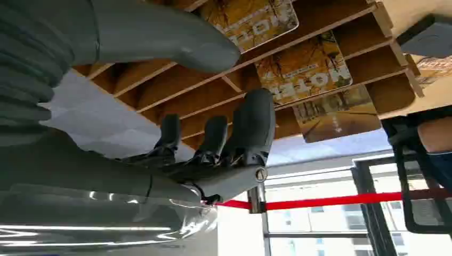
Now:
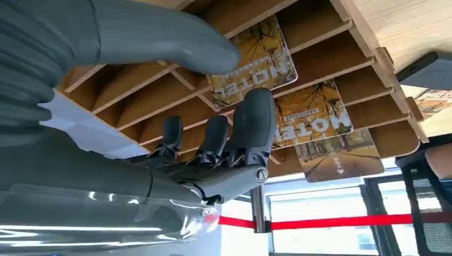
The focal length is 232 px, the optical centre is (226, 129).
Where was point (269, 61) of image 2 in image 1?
[270, 10]
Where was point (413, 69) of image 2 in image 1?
[411, 34]
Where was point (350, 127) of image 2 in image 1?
[350, 80]
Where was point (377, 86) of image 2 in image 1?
[377, 36]
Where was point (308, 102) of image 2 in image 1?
[307, 57]
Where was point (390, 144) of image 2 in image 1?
[387, 100]
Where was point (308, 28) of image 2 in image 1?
out of view
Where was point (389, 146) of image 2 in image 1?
[386, 103]
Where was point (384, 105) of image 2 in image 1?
[383, 58]
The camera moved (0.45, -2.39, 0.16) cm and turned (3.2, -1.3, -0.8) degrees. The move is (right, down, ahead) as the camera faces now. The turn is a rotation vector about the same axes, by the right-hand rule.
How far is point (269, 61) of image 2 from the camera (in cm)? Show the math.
Same point in image 1: (270, 10)
Lens distortion: small
Corrected for the turn = (270, 10) rotated by (-3.2, 1.3, 0.8) degrees = (276, 26)
Parallax in y = 26 - 61 = -35 px
Pixels from centre = 26 - 129 = -103 px
Depth = (focal length × move down - pixels from centre × move ahead) / parallax = (232 × (-2.39) - (-103) × 0.16) / (-35) = (-554.48 - (-16.48)) / (-35) = -538 / (-35) = 15.4 cm
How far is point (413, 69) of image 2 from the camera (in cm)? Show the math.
Same point in image 1: (411, 34)
Lens distortion: small
Corrected for the turn = (411, 34) rotated by (-3.2, 1.3, 0.8) degrees = (417, 50)
Parallax in y = 50 - 69 = -19 px
Pixels from centre = 50 - 129 = -79 px
Depth = (focal length × move down - pixels from centre × move ahead) / parallax = (232 × (-2.39) - (-79) × 0.16) / (-19) = (-554.48 - (-12.64)) / (-19) = -541.84 / (-19) = 28.5 cm
